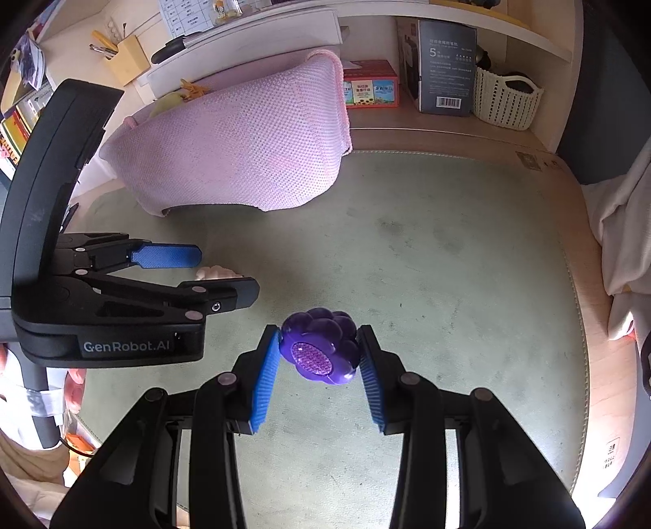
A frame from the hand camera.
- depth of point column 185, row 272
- ~19.7 centimeters
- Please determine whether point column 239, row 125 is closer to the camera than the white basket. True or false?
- True
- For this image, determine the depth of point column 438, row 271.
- ~16.1 centimeters
